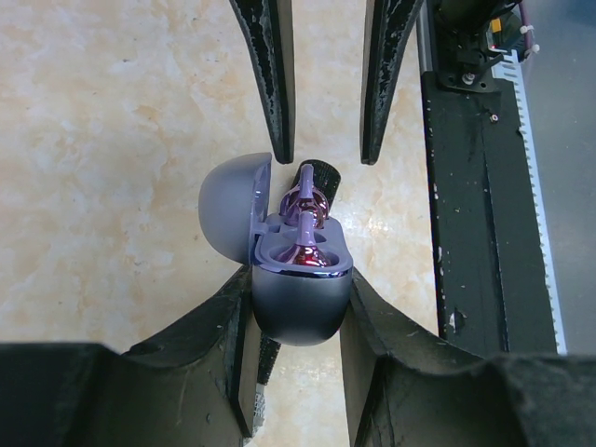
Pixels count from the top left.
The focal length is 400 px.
[request] Give me the range from the camera to the spot at pixel <519, 218>. [mm] Tell me briefly.
[reply] Seen from the camera, the spot at pixel <519, 218> lies at a depth of 414 mm.
[request] Give me the range from the camera to the spot at pixel <484, 98>. [mm] Tell me briefly.
[reply] Seen from the camera, the spot at pixel <484, 98> lies at a depth of 452 mm.
[request] Give me the range from the camera to the spot at pixel <92, 264>. [mm] Tell me briefly.
[reply] Seen from the camera, the spot at pixel <92, 264> lies at a depth of 316 mm.
